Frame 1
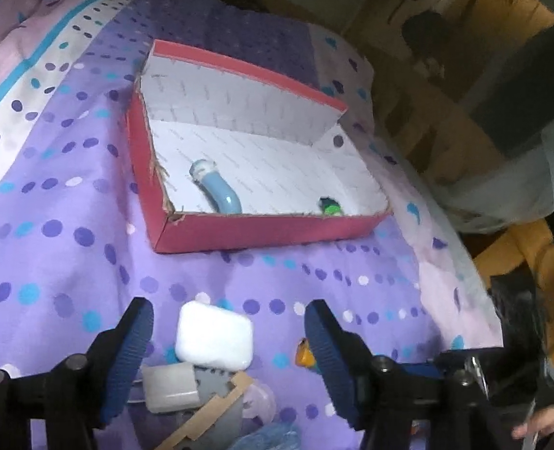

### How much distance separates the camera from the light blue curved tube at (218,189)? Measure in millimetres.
Approx. 241 millimeters

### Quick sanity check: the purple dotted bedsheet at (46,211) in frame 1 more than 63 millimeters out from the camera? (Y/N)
Y

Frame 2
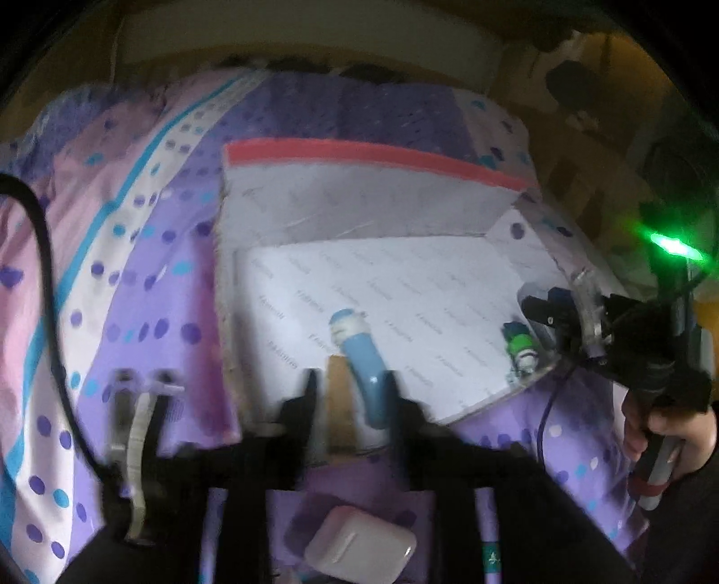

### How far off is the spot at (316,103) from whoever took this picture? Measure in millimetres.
Approx. 426 millimeters

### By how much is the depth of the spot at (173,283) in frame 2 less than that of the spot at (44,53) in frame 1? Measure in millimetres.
71 millimeters

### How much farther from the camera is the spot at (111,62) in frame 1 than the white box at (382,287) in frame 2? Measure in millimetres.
49 millimeters

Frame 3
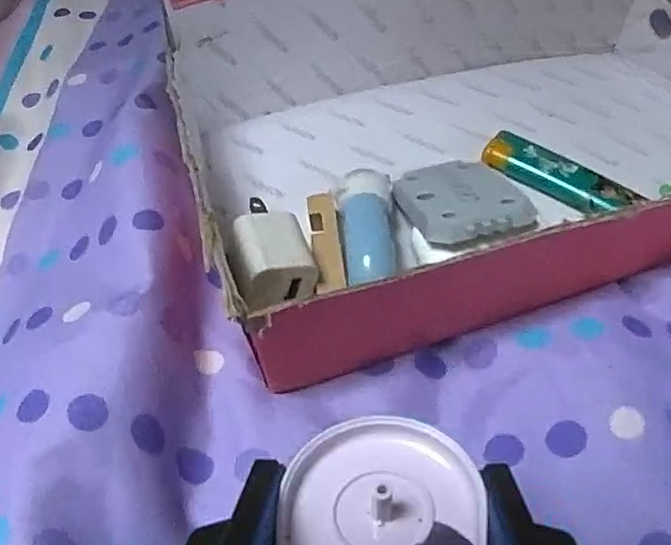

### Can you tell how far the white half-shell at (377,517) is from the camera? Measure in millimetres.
Approx. 101 millimeters

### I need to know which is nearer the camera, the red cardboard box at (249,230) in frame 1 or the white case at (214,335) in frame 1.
The white case

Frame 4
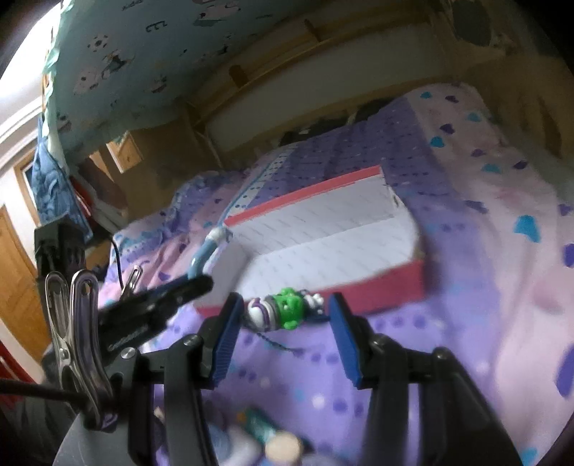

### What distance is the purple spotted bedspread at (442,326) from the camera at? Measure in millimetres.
Approx. 141 millimeters

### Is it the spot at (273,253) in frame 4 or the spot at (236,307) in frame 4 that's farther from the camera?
The spot at (273,253) in frame 4

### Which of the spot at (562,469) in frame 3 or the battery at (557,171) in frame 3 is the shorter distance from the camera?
The spot at (562,469) in frame 3

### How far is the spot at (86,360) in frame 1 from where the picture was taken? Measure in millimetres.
Approx. 64 millimeters

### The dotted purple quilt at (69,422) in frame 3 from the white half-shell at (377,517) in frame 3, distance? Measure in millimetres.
Approx. 102 millimeters

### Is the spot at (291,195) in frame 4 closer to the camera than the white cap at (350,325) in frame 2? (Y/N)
N

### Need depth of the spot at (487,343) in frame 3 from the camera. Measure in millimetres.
Approx. 199 millimeters

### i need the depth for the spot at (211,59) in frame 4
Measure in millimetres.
Approx. 929 millimeters

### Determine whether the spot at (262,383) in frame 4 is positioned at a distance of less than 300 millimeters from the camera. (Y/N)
Y

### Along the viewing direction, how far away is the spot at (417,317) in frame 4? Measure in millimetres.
Approx. 163 millimeters

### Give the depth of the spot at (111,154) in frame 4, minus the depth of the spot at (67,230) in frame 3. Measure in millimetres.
800 millimeters

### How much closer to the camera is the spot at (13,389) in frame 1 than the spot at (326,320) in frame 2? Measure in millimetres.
135 millimeters

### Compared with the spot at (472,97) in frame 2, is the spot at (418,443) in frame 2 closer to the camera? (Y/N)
Y

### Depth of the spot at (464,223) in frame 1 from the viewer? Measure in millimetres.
Approx. 590 millimeters

